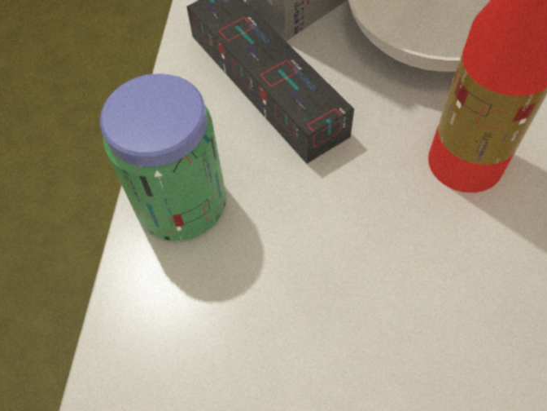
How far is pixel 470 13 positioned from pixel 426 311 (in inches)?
12.04

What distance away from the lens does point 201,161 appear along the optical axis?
0.389m

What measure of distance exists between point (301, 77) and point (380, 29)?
11.8 centimetres

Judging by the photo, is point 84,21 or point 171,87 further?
point 84,21

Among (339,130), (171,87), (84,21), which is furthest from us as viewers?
(84,21)

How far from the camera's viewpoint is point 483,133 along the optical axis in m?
0.412

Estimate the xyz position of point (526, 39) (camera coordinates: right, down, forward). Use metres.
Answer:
(0.145, -0.095, 0.346)

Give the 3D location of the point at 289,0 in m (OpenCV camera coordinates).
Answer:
(0.014, -0.183, 0.528)

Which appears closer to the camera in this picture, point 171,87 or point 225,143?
point 171,87

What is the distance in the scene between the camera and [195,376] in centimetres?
40.7

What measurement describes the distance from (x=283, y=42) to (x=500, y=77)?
0.671ft

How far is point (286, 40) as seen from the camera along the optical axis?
566 mm

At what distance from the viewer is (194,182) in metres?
0.399

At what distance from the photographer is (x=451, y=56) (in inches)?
21.40

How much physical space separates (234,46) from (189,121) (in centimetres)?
16.4

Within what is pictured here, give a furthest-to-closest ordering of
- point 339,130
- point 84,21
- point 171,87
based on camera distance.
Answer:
point 84,21 → point 339,130 → point 171,87

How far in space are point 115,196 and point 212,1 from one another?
1097mm

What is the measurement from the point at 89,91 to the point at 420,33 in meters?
1.393

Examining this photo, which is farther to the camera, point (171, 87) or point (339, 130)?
point (339, 130)

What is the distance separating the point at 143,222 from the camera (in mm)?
446

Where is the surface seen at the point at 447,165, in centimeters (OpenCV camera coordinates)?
(13.4, -3.0, 46.1)

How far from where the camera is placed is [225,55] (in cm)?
52.3

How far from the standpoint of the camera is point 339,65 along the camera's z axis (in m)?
0.549
